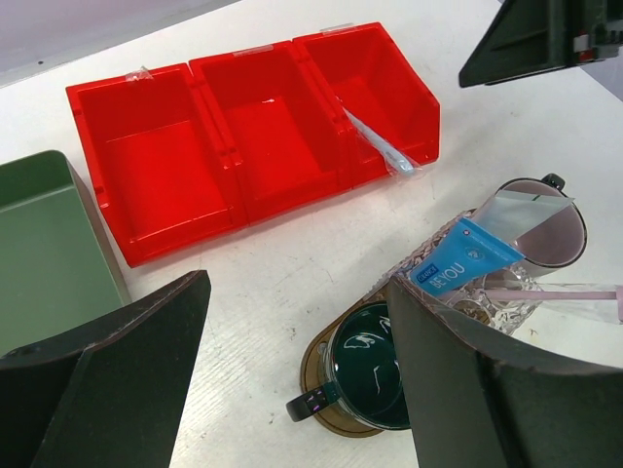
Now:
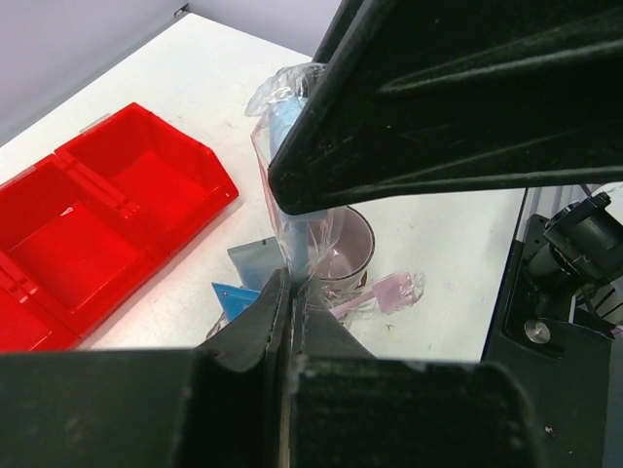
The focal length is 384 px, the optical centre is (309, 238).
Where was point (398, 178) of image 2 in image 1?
moved
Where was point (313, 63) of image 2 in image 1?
moved
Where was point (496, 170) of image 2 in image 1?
moved
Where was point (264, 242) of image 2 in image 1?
[535, 198]
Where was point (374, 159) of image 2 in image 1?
moved
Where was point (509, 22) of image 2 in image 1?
moved
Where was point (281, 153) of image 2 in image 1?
moved
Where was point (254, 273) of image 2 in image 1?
[496, 225]
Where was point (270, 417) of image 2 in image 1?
on the gripper
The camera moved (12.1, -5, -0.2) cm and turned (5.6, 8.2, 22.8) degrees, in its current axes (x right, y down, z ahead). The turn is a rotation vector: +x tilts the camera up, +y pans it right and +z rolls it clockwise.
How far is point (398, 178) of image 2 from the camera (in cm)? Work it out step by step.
In image 1: it moved, so can't triangulate
Estimated depth ≈ 8.5 cm
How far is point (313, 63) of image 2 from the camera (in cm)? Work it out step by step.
In image 1: it moved, so can't triangulate
Estimated depth ≈ 10.0 cm
